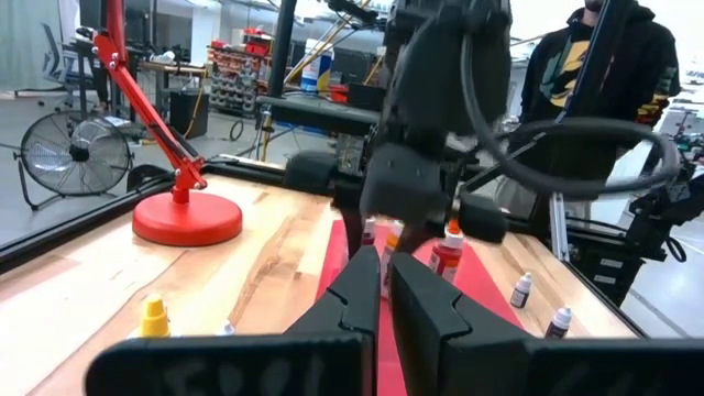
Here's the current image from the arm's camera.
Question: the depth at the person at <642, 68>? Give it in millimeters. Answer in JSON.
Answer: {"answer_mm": 1107}

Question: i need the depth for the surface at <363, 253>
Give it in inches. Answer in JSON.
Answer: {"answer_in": 3.9}

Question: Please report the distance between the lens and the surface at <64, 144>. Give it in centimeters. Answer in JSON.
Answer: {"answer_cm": 201.8}

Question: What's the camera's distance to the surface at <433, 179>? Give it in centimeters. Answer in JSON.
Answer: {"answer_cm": 23.0}

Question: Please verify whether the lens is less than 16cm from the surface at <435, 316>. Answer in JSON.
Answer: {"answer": true}

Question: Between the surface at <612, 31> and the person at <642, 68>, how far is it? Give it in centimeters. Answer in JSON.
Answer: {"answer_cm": 67.3}

